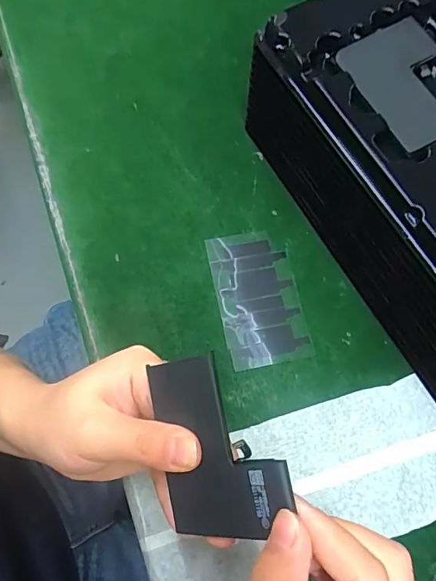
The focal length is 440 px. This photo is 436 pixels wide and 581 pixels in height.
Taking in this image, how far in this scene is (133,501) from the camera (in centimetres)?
24.9

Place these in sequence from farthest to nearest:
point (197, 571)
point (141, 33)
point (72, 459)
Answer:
point (141, 33), point (197, 571), point (72, 459)

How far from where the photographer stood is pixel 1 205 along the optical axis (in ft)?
4.674

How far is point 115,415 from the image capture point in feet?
0.625

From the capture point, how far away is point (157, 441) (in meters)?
0.179

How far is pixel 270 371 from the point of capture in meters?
0.281

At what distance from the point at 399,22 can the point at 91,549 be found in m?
0.509

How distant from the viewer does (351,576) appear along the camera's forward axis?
0.446 ft

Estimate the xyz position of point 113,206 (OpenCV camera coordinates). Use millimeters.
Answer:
(-73, -56, 326)

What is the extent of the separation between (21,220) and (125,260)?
129.2 cm

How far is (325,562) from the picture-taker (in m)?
0.143

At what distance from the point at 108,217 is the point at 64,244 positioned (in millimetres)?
36

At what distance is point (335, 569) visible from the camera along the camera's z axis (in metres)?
0.140

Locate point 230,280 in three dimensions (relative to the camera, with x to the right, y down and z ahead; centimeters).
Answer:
(0.9, -0.4, 30.5)

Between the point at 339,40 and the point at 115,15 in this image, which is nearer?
the point at 339,40

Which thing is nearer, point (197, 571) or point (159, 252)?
point (197, 571)

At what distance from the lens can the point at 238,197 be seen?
0.329 metres

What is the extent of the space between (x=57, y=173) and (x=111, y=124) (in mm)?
58

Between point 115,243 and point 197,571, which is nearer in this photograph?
point 197,571

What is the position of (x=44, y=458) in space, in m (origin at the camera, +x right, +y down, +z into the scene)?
(-0.083, 0.081, 0.203)

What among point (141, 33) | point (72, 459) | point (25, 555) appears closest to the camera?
point (72, 459)

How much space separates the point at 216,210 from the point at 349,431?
0.586 ft

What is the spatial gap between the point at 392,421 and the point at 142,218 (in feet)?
0.723
